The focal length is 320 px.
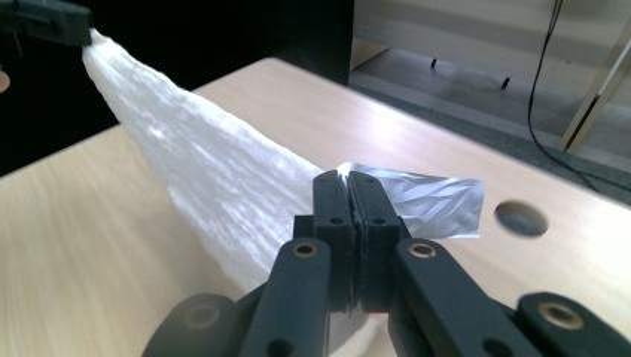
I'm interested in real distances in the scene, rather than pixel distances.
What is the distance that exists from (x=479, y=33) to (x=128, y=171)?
134.2cm

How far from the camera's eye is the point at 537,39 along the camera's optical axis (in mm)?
1136

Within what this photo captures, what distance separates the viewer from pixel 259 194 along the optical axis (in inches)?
6.31

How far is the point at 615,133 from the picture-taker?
127.9 cm

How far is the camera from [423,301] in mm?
58

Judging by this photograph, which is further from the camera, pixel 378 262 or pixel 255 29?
pixel 255 29

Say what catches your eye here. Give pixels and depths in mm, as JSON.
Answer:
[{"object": "cloth", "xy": [209, 179], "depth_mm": 175}]

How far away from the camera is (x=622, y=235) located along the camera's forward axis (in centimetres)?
30.5

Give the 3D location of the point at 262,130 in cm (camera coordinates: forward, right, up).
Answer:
(49.1, -7.8, 7.5)

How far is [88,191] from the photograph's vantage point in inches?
17.06

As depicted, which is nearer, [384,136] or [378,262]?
[378,262]

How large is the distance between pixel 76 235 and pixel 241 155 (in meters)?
0.33

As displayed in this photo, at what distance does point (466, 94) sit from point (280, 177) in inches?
66.24

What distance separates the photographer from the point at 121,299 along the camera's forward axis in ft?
1.02

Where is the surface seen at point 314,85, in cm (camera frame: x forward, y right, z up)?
(56.9, 0.1, 16.6)

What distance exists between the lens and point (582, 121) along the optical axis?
117.3 cm

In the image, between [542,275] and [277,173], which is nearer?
[277,173]

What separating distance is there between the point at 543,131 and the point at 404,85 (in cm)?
67.7
